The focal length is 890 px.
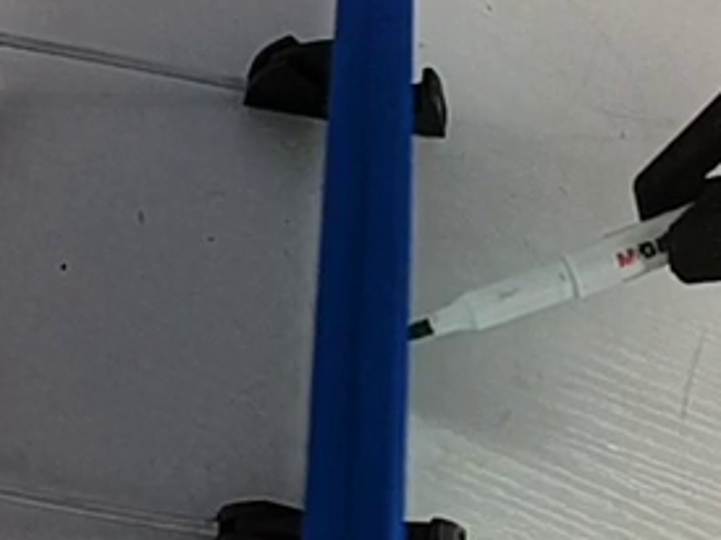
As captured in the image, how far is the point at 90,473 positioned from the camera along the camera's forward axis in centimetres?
25.6

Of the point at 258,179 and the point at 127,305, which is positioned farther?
the point at 258,179

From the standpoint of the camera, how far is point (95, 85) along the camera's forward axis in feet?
1.02

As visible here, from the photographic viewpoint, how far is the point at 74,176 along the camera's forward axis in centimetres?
29.5

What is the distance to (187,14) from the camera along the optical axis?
333 mm

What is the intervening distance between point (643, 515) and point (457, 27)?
0.680ft

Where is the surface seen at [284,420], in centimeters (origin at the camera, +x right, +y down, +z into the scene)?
(-2.4, 4.7, 27.7)

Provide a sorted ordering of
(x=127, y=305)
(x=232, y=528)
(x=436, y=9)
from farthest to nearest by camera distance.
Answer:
(x=436, y=9)
(x=127, y=305)
(x=232, y=528)

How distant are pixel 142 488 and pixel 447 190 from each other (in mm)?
152

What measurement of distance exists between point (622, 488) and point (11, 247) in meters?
0.22

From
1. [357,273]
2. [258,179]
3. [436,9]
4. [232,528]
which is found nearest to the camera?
[357,273]

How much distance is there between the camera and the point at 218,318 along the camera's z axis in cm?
28.6

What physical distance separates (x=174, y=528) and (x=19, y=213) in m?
0.12

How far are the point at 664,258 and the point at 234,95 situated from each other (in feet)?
0.64

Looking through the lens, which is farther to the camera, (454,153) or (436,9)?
(436,9)

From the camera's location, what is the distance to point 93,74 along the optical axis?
313mm

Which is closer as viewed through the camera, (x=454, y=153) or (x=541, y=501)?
(x=541, y=501)

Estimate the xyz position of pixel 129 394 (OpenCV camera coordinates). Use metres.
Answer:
(-0.072, 0.038, 0.269)

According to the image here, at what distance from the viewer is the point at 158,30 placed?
327mm

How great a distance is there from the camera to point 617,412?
304 mm

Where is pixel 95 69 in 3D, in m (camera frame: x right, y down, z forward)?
(-0.097, -0.074, 0.314)

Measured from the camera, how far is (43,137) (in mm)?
298

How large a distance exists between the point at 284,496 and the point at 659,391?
0.14 meters
